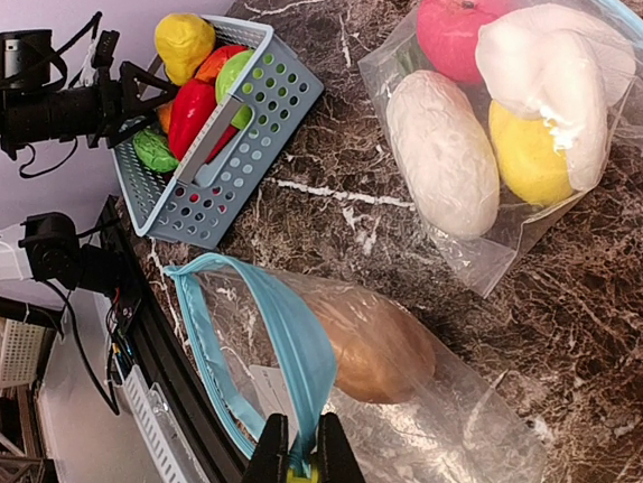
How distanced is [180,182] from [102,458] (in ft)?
1.38

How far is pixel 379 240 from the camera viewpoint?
0.851 feet

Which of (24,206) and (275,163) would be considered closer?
(275,163)

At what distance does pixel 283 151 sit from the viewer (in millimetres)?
348

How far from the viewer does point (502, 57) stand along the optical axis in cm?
14.9

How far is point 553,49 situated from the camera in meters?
0.12

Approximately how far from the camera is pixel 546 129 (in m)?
0.15

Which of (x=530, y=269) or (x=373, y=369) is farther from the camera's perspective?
(x=530, y=269)

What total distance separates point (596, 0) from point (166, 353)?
47.0 cm

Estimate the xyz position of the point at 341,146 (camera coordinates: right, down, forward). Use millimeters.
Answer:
(16, -77, 305)

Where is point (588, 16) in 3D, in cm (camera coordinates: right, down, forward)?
(13.6, -11.1, 13.7)

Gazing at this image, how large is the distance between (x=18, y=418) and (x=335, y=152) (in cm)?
414.2

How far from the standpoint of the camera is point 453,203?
0.571ft

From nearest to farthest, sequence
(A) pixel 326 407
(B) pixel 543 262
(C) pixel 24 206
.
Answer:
(B) pixel 543 262 → (A) pixel 326 407 → (C) pixel 24 206

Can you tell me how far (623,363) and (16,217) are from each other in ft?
2.67

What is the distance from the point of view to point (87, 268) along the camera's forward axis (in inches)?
17.14

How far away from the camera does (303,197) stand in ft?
1.03

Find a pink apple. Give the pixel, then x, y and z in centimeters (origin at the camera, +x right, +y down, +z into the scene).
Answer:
[464,22], at (8.3, -12.3, 18.5)
